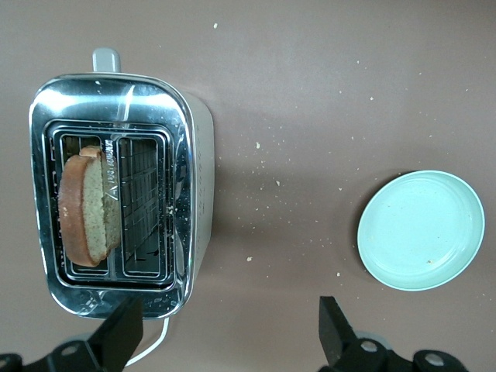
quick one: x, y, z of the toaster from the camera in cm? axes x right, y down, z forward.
[-8.9, -5.4, 27.1]
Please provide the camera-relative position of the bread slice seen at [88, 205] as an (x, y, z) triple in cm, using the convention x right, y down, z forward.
[-13.6, 1.4, 25.2]
